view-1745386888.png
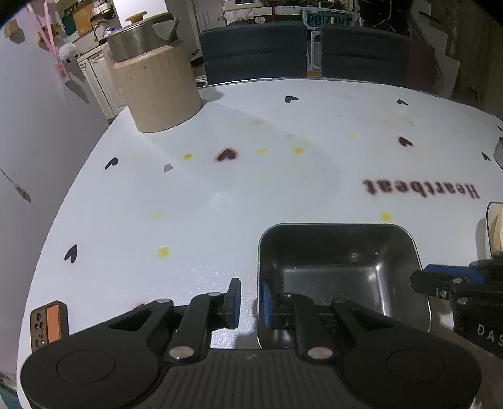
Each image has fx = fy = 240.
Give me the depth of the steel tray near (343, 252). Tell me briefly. Approximately 20.9 cm.
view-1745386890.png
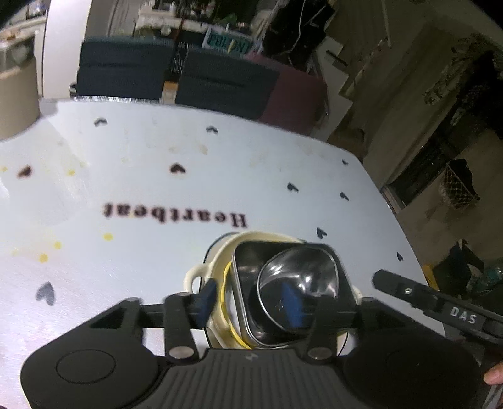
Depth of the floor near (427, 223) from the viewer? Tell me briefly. It's 184.2 cm away.
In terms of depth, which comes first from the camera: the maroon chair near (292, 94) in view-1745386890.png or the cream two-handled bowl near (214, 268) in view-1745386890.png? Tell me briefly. Closer: the cream two-handled bowl
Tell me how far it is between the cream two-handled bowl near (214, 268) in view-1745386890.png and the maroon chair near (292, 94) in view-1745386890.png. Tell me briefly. roughly 198.4 cm
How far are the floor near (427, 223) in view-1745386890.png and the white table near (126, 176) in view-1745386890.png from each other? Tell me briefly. Looks like 245.3 cm.
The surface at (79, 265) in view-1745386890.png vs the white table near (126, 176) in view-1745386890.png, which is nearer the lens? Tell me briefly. The surface at (79, 265) in view-1745386890.png sits closer.
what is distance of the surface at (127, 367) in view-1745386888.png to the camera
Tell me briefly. Roughly 4.9 cm from the viewpoint.
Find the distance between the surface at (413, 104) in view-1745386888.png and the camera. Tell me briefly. Roughly 38.5 cm from the viewpoint.
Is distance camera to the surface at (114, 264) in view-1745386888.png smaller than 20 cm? no
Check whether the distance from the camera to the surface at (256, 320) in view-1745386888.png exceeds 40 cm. no
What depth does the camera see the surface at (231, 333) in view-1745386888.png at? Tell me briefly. The surface at (231, 333) in view-1745386888.png sits about 19.6 cm away.
